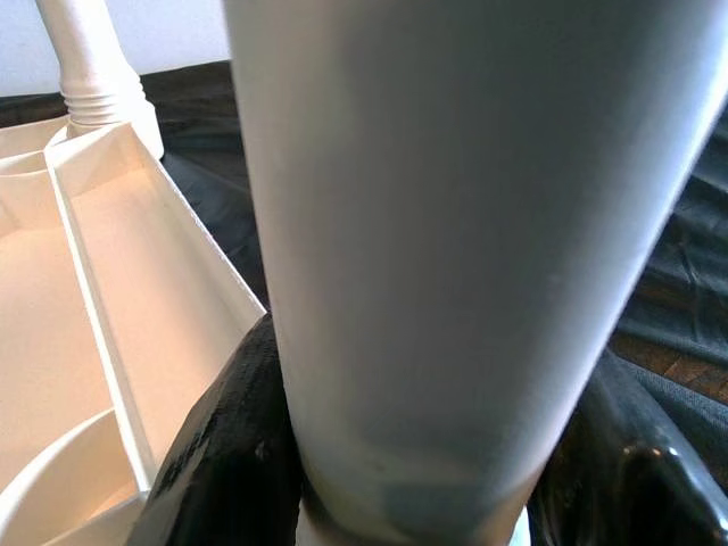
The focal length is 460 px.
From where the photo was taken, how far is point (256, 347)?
69mm

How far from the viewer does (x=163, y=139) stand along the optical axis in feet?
1.189

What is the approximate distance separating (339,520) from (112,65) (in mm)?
298

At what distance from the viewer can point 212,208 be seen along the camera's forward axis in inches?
10.56

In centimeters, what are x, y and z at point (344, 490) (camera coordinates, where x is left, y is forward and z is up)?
(0.3, 6.1, -3.0)

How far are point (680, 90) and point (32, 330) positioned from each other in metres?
0.222

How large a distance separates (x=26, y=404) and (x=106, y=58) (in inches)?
8.19

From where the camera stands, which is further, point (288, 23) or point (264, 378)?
point (264, 378)

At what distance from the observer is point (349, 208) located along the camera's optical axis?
0.045 m

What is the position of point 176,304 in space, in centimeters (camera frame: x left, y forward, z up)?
(7.8, 19.0, -1.5)

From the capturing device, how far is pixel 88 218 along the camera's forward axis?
0.250 m

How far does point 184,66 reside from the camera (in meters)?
0.456

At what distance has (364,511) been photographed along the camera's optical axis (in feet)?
0.201

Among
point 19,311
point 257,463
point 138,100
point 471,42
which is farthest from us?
point 138,100

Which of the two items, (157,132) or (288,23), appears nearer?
(288,23)

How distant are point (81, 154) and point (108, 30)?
0.244ft

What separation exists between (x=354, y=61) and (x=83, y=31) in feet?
0.976

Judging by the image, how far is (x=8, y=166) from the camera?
0.833 feet

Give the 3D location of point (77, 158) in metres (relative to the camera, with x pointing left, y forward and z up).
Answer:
(0.167, 0.266, 0.064)

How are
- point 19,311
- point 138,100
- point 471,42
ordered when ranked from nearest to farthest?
point 471,42 → point 19,311 → point 138,100

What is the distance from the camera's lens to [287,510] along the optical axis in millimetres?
62

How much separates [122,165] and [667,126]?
1.007 feet

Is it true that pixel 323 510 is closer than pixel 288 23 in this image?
No
